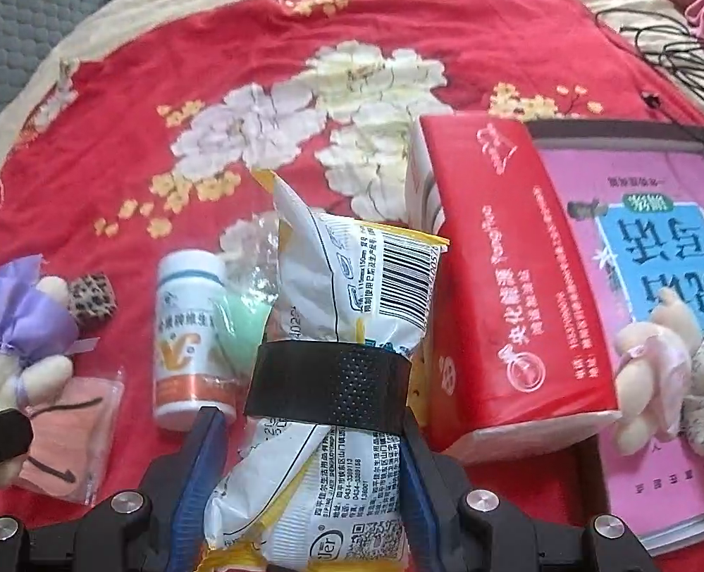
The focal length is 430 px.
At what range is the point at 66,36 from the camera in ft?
2.524

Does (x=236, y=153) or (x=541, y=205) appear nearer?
(x=541, y=205)

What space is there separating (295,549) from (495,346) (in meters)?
0.110

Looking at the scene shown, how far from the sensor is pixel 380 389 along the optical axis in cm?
9.7

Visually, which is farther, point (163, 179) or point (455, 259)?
point (163, 179)

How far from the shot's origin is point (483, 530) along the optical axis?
0.230 feet

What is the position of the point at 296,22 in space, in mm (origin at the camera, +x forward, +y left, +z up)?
(505, 66, 354)

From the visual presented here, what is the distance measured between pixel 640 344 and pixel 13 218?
0.583 meters

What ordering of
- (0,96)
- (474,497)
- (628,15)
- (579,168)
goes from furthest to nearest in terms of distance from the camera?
(0,96) > (628,15) > (579,168) > (474,497)

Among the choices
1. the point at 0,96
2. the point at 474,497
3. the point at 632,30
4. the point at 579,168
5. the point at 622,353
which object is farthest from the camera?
the point at 0,96

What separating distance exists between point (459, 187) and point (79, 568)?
0.678 ft

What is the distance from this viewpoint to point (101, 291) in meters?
0.294

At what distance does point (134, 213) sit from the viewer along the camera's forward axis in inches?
13.99

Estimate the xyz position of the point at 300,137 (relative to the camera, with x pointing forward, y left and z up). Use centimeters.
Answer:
(37.6, 4.4, 13.4)

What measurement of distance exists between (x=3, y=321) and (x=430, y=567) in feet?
0.593

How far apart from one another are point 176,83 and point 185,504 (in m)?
0.540

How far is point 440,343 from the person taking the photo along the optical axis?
19.1 cm

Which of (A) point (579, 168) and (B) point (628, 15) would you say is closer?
(A) point (579, 168)

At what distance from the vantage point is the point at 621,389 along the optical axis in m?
0.171

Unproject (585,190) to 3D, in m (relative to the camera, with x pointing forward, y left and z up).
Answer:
(0.296, -0.181, 0.074)

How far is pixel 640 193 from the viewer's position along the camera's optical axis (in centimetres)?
28.8

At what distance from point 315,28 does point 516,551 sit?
0.581m

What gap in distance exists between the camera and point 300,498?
0.285ft
